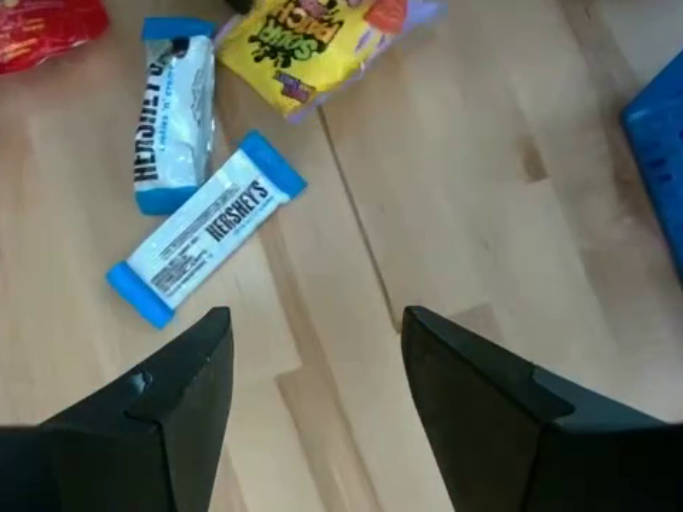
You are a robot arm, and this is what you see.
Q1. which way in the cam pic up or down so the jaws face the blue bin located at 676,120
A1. The gripper should go up.

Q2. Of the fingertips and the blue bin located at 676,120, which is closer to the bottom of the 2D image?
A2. The fingertips are nearer the bottom of the 2D image than the blue bin located at 676,120.

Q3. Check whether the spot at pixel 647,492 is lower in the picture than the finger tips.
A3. Yes.

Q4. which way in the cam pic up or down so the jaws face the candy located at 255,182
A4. The gripper should go up.

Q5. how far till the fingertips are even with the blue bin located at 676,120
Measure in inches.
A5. Approx. 3.1 inches.

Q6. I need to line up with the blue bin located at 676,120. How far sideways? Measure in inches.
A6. 5.2 inches to the right, roughly.

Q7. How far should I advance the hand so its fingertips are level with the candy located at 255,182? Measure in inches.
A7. Estimated 4.0 inches.

